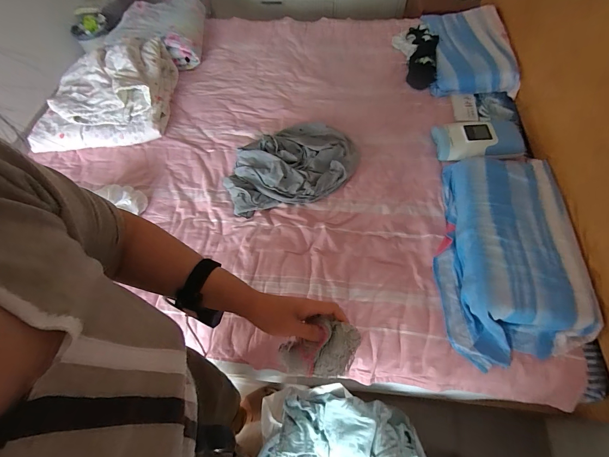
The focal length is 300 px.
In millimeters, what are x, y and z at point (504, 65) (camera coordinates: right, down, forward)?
(862, -702, 1316)

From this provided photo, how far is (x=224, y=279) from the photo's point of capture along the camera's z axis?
1.384 ft

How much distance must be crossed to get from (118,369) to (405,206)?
970 mm

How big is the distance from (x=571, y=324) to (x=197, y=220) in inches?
43.52

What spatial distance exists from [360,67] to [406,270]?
101.2cm

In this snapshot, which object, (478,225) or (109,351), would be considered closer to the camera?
(109,351)

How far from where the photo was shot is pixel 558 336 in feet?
2.51

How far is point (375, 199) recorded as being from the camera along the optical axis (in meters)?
1.07

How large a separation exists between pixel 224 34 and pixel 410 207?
1287 millimetres

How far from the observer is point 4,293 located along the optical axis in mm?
173

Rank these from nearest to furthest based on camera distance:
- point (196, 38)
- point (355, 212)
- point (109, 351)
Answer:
point (109, 351) → point (355, 212) → point (196, 38)

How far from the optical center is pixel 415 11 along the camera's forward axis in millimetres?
2266

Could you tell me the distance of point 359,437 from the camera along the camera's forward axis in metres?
0.79

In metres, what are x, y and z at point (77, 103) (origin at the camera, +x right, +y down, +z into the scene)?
(-0.900, -0.496, 1.209)

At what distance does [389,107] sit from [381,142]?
206mm

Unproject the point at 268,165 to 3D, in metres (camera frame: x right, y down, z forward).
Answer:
(-0.126, -0.222, 1.076)

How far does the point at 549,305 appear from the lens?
0.78 metres

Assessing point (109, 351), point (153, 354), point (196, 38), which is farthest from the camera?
point (196, 38)

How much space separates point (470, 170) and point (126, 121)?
1298 millimetres

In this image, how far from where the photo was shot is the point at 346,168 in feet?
3.61

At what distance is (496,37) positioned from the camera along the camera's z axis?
130.6cm

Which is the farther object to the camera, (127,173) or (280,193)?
(127,173)

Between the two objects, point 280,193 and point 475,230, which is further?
point 280,193
